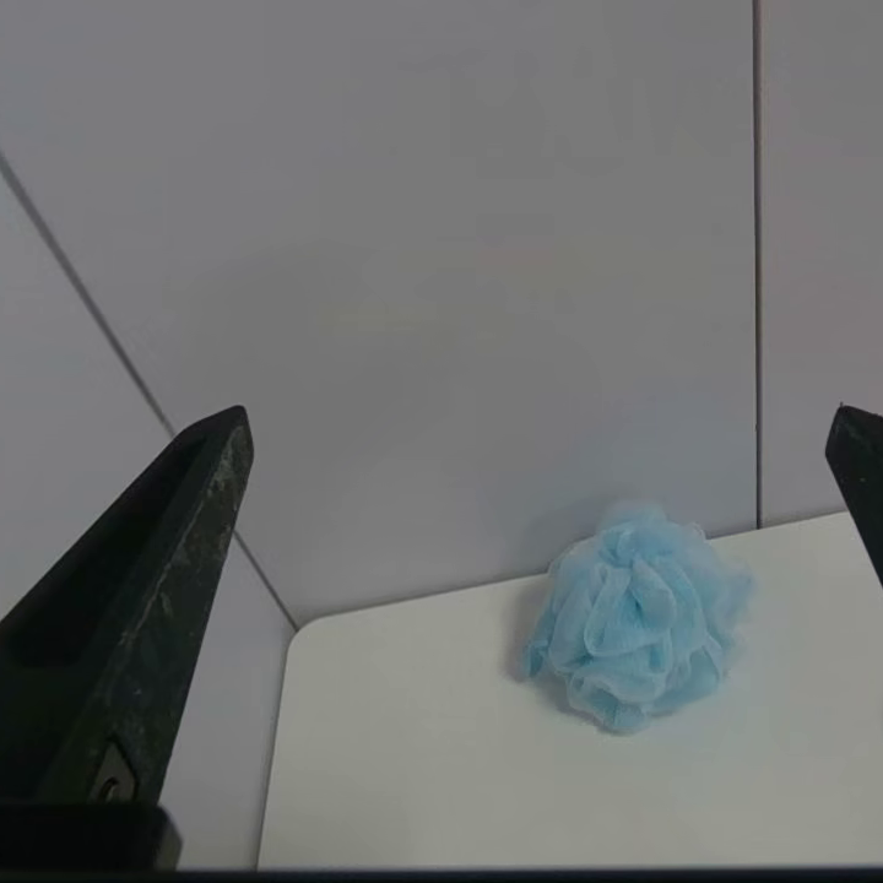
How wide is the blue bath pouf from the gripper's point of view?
13.1cm
